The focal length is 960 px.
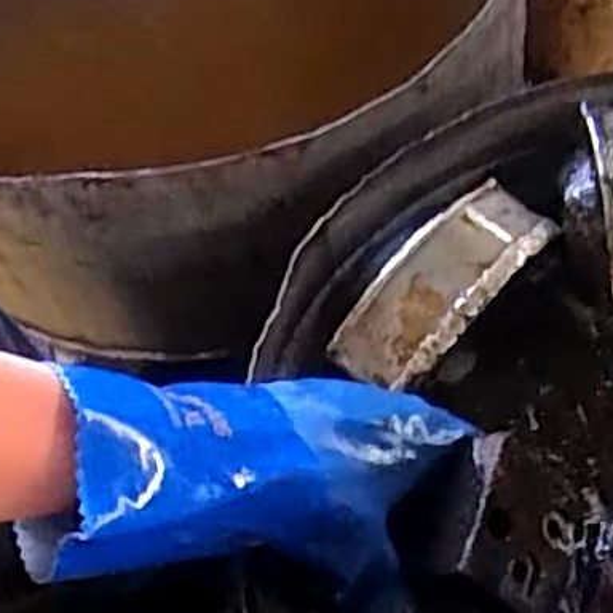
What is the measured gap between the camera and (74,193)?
24.63 inches

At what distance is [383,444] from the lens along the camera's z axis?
1.463 feet

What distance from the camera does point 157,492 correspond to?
1.211 ft

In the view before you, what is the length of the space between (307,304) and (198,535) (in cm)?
21.1

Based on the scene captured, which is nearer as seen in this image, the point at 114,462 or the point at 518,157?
the point at 114,462

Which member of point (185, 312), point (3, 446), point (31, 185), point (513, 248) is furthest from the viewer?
point (185, 312)

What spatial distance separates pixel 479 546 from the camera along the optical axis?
0.418 metres

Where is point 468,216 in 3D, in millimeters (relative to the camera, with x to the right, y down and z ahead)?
(95, -53, 560)

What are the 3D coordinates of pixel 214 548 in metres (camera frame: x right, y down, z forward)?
(-0.041, 0.109, 0.434)

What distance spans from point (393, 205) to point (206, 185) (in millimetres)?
120

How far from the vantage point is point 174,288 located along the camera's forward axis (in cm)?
68.7

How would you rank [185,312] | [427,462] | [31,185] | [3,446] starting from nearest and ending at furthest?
[3,446]
[427,462]
[31,185]
[185,312]

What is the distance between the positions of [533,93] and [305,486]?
331mm

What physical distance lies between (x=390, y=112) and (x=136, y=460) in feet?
1.123

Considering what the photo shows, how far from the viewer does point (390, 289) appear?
541 mm

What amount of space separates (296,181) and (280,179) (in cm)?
1.1

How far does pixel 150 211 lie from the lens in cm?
63.7

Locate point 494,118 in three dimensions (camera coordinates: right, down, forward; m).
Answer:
(0.121, -0.121, 0.617)

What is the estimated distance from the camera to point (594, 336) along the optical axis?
561 millimetres

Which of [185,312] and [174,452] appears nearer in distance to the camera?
[174,452]

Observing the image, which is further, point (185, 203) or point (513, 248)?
point (185, 203)

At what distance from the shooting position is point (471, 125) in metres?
0.612

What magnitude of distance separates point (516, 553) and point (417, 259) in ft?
0.620
